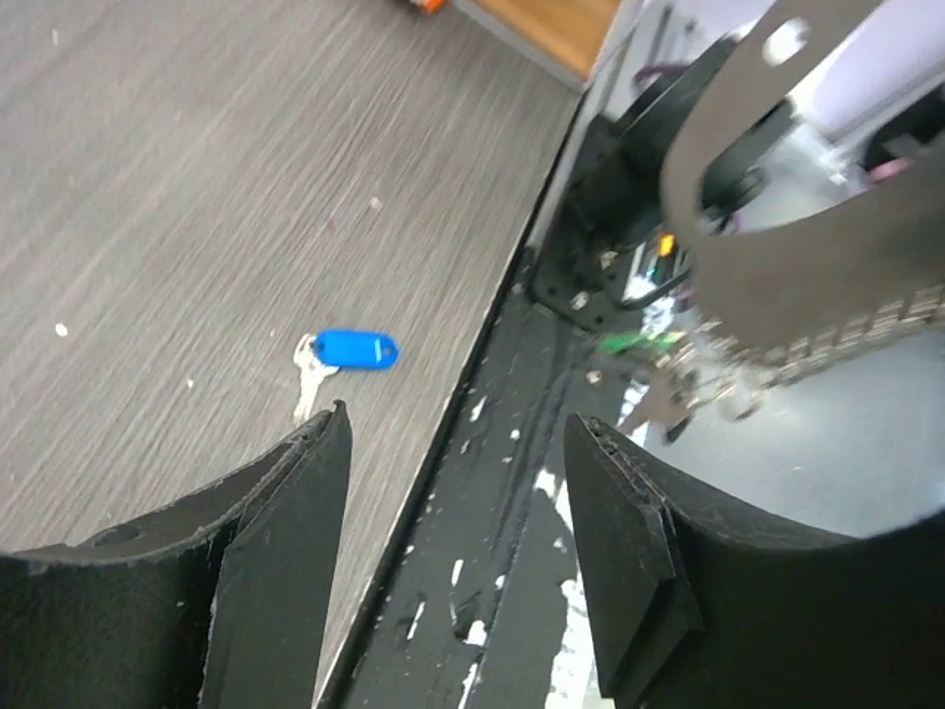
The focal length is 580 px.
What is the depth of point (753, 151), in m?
0.317
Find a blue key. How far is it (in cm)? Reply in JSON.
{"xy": [340, 347], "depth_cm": 32.4}
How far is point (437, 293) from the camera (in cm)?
36.7
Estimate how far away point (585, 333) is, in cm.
40.5
